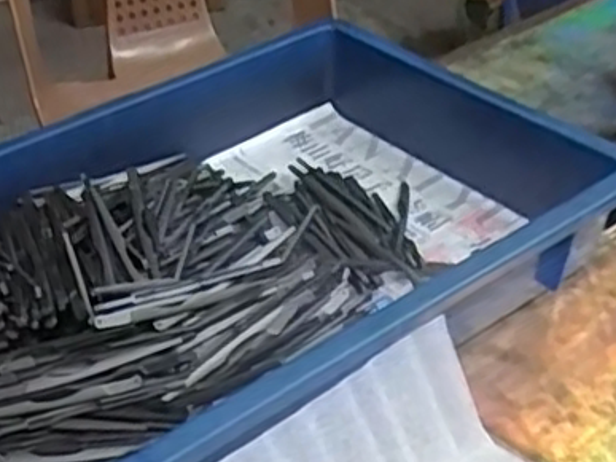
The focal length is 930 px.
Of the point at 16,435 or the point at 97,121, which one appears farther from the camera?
the point at 97,121

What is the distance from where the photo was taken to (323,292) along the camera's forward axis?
50.6 centimetres

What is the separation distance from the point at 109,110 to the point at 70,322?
182 millimetres

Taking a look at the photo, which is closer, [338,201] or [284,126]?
[338,201]

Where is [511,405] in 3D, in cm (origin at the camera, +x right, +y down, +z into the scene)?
(11.1, 9.6, 52.6)

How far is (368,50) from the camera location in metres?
0.72

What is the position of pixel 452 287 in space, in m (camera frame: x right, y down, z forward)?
(0.074, 0.030, 0.494)

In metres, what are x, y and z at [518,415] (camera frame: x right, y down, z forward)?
(0.113, 0.100, 0.519)

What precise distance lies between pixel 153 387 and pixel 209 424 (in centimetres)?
6.9

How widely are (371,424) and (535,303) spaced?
17.2 cm

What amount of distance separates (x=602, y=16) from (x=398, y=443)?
560 mm

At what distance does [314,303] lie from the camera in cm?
49.7

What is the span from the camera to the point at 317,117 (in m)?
0.74

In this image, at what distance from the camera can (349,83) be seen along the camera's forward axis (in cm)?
73.8

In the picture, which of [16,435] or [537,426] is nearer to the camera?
[16,435]

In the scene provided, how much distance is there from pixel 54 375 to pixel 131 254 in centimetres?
8.3

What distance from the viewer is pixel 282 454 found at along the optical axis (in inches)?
17.27

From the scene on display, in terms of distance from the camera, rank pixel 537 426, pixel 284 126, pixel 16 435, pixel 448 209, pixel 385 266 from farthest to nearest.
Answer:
pixel 284 126
pixel 448 209
pixel 385 266
pixel 537 426
pixel 16 435

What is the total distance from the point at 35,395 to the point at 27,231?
104mm

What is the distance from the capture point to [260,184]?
0.65 meters

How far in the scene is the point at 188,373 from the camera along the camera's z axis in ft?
1.56

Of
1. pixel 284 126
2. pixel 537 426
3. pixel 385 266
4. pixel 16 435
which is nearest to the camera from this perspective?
pixel 16 435

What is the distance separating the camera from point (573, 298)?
0.59 m
